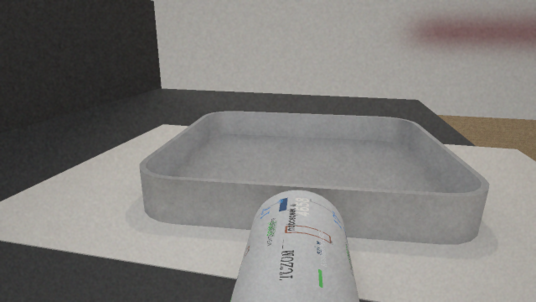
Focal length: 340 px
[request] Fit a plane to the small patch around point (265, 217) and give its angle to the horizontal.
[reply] 40 deg
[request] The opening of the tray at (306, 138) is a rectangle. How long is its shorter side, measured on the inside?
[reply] 0.280 m
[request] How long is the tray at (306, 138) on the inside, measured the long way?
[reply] 0.317 m
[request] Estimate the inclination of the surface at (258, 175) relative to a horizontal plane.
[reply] 0 deg
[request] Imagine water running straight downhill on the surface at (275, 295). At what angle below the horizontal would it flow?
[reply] 15 deg
